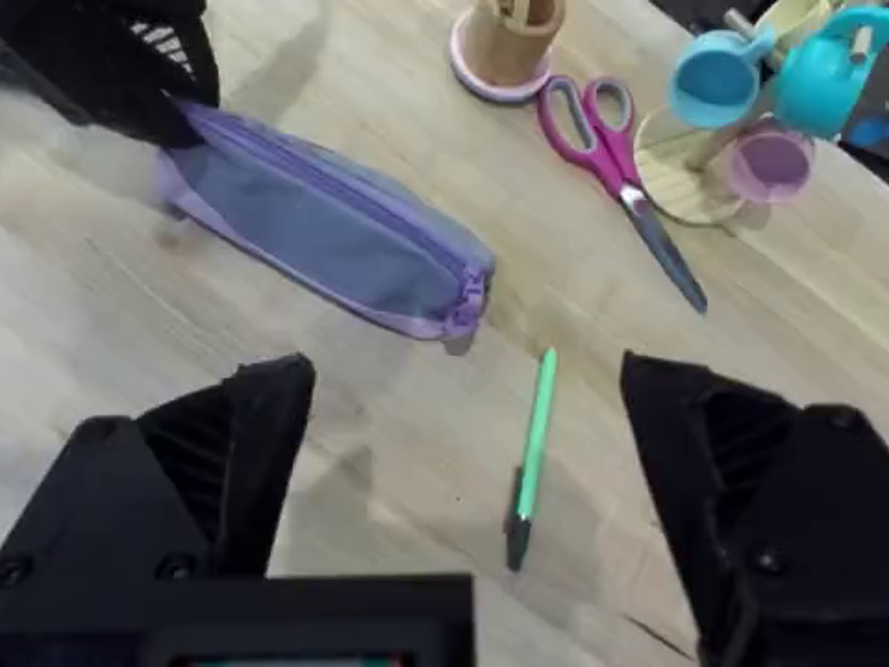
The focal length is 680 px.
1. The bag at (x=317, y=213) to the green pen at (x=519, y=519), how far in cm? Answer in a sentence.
The distance from the bag at (x=317, y=213) to the green pen at (x=519, y=519) is 22.5 centimeters.
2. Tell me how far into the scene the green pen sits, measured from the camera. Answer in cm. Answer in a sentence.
From the lens, the green pen is about 42.9 centimeters away.
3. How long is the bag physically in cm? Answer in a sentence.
The estimated length of the bag is 18.5 centimeters.
